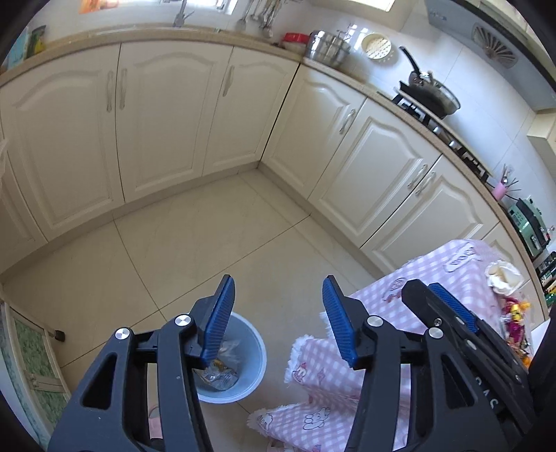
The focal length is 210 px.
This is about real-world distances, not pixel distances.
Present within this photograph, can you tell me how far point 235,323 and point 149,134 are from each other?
709 millimetres

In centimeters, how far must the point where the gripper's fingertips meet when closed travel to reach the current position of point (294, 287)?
82.1

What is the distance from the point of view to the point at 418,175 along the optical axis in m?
0.753

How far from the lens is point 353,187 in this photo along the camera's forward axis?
0.998 m

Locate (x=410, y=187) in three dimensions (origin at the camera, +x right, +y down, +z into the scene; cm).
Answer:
(57.9, -16.9, 79.9)

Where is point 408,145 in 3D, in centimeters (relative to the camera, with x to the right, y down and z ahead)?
(54.7, -33.7, 73.4)

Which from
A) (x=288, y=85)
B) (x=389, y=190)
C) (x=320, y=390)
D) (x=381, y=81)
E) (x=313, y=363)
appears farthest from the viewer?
(x=381, y=81)

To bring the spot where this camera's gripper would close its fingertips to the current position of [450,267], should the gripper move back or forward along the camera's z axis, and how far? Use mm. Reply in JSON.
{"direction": "forward", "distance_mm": 122}

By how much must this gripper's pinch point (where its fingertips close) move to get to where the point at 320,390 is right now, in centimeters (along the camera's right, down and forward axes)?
(7.8, 26.1, 16.9)

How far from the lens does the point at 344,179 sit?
1.014 m

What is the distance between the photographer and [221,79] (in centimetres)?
67.5

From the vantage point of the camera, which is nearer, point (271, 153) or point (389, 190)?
point (389, 190)

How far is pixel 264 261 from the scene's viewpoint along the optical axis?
0.950 m

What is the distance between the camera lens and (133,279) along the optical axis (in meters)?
0.666

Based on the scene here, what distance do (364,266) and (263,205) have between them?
2.176 feet

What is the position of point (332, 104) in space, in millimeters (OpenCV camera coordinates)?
(259, -576, 877)

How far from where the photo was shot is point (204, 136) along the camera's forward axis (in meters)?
0.858

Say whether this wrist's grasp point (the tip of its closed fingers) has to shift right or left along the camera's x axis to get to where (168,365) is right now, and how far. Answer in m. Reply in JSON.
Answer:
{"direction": "left", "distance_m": 0.034}

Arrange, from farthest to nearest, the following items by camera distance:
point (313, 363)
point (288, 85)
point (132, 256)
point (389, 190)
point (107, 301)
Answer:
point (288, 85) > point (389, 190) > point (132, 256) > point (107, 301) > point (313, 363)

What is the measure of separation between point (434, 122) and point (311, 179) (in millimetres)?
759

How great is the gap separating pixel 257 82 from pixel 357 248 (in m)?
0.980

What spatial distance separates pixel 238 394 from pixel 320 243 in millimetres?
881

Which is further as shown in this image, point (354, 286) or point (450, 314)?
point (354, 286)

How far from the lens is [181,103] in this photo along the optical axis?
639 mm

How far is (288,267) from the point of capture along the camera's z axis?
97.4 centimetres

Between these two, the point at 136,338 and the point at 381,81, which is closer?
the point at 136,338

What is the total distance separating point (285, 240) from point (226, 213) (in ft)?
1.058
